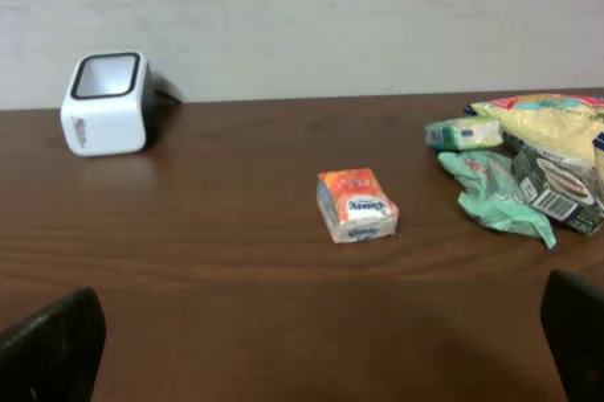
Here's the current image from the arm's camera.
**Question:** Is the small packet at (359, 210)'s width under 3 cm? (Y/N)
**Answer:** N.

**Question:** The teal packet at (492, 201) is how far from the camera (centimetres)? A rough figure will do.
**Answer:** 37 cm or so.

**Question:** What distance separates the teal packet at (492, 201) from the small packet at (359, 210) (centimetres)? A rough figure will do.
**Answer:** Estimated: 12 cm.

